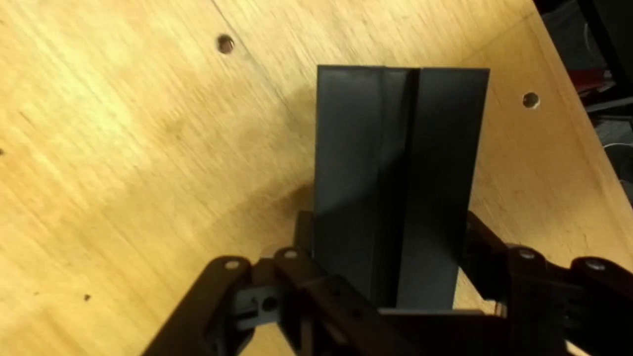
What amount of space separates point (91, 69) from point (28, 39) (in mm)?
32

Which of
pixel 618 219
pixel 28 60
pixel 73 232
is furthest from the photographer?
pixel 618 219

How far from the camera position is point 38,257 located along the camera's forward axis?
20.8cm

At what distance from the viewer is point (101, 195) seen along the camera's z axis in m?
0.20

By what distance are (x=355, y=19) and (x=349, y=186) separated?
102mm

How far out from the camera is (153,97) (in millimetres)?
193

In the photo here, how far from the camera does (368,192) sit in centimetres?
14.1

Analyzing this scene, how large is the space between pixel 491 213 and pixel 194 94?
18.7cm

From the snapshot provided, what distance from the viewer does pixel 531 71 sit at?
202 mm

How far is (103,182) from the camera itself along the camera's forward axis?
0.660ft

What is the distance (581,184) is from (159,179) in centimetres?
24.9

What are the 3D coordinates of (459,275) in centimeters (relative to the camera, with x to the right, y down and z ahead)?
(9.0, 6.1, 23.2)

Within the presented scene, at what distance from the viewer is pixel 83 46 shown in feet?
0.61

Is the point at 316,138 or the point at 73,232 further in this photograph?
the point at 73,232

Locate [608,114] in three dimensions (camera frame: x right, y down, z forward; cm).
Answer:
(24.2, -5.5, 30.4)

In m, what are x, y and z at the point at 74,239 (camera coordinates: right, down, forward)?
(-0.139, 0.034, 0.207)

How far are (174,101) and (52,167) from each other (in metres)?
0.08

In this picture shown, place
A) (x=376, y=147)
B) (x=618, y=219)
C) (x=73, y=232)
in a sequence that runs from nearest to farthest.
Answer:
(x=376, y=147) < (x=73, y=232) < (x=618, y=219)

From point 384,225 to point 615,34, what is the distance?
0.27 meters

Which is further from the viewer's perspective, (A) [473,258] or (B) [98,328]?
(B) [98,328]

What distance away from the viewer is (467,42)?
0.20 meters

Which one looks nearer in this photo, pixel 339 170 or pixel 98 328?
pixel 339 170

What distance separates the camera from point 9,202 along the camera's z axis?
0.20m
